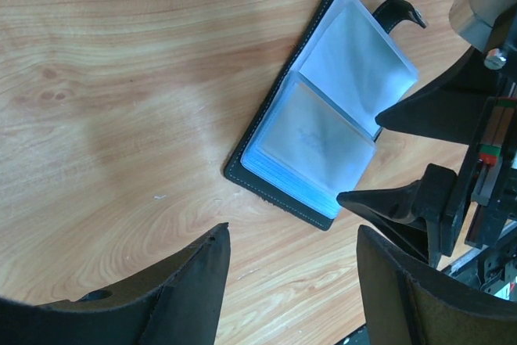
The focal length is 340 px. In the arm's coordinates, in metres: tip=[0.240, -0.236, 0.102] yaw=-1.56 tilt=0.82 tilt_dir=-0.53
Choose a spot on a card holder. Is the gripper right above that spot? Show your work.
Card holder: pixel (304, 152)
Going straight down, the gripper lands at: (224, 189)
Gap right in the picture ≈ 0.057 m
Gap up in the picture ≈ 0.025 m
Picture right, in the arm's axes = (cos(yaw), sin(yaw)) = (cos(-1.56), sin(-1.56)) = (0.011, -1.000)
Picture up, in the arm's axes = (-sin(yaw), cos(yaw)) = (1.000, 0.011)
Move = gap right × picture right + gap up × picture up = 0.057 × (0.011, -1.000) + 0.025 × (1.000, 0.011) = (0.026, -0.057) m
Target = tip + move = (0.240, -0.236) + (0.026, -0.057) = (0.266, -0.293) m
Length of the move = √(0.026² + (-0.057)²) = 0.063 m
Lined up (within 0.02 m)? 0.063 ≥ 0.02, so no
